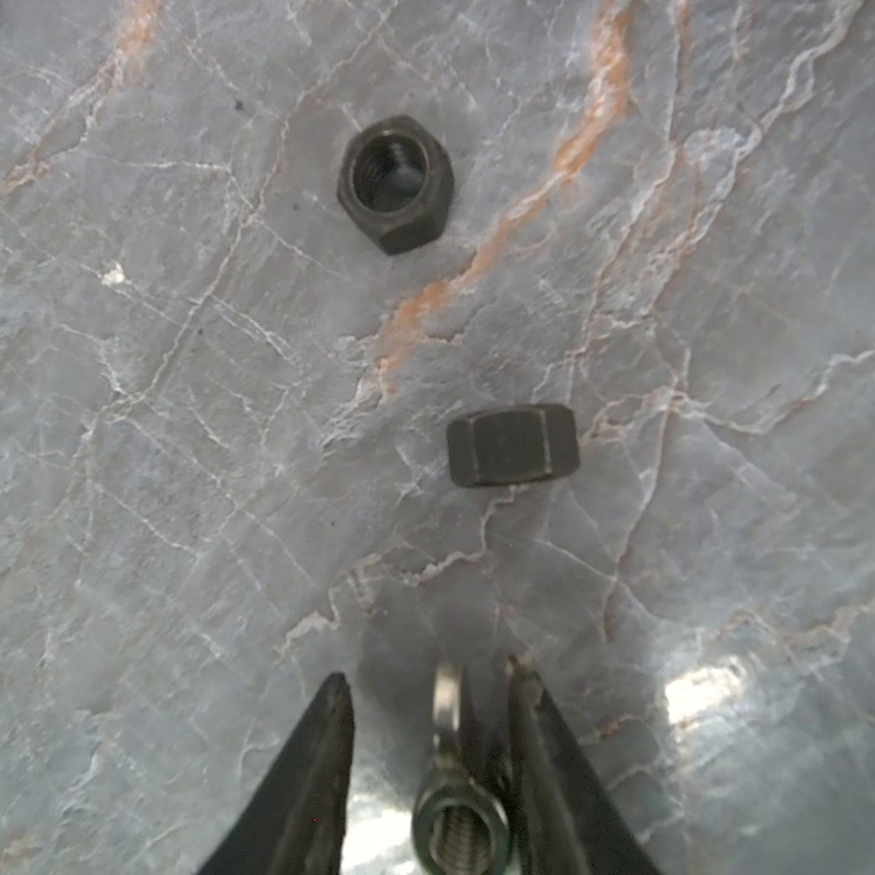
> Distance and direction, both horizontal and vertical, from the gripper's aim to the silver wing nut at x=456, y=821 in centimeters?
0.6 centimetres to the right, 1.4 centimetres down
> Figure out the distance from the fingertips to the flat black nut at x=396, y=184.
[1] 20.2 centimetres
[2] 9.8 centimetres
2
> For this image, determine the depth of the silver wing nut at x=456, y=821.
[1] 4.4 centimetres
[2] 9.0 centimetres
2
